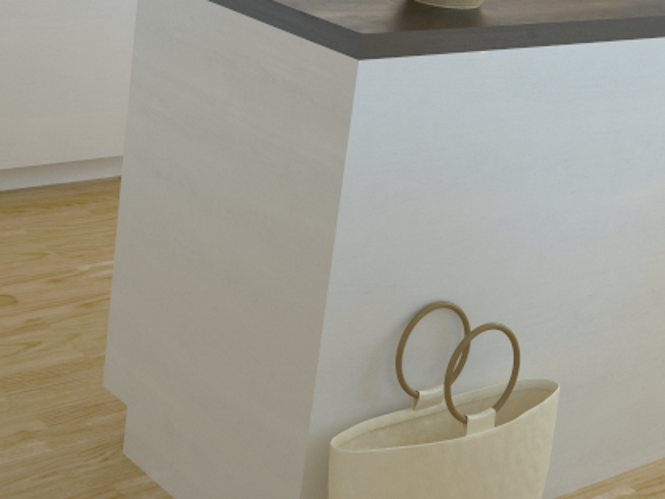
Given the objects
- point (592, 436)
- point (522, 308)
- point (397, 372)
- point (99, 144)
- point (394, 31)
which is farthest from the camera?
point (99, 144)

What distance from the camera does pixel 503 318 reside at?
2.49m

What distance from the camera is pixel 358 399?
231 cm

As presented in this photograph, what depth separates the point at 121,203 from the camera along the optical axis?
2609 millimetres

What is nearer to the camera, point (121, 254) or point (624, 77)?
point (624, 77)

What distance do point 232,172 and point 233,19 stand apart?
0.25m

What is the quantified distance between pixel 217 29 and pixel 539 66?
21.0 inches

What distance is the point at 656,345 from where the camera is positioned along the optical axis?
283 centimetres

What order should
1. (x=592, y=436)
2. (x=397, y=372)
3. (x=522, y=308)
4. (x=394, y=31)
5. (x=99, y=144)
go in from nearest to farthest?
(x=394, y=31), (x=397, y=372), (x=522, y=308), (x=592, y=436), (x=99, y=144)

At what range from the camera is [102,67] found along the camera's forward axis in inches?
154

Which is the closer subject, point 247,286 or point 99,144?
point 247,286

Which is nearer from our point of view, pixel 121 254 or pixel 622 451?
pixel 121 254

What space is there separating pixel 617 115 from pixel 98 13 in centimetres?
182

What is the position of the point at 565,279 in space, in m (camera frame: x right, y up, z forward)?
(0.42, -0.05, 2.56)

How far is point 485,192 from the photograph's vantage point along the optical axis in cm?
234

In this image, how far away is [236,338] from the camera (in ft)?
7.81

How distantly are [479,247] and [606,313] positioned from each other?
0.42 metres

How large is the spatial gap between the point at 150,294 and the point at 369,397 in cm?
49

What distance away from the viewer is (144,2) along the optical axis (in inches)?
96.9

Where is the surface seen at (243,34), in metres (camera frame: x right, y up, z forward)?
(-0.14, 0.35, 2.25)

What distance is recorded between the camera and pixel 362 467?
2202mm

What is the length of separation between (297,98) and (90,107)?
188 cm

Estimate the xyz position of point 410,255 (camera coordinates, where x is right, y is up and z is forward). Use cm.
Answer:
(12, -1, 227)
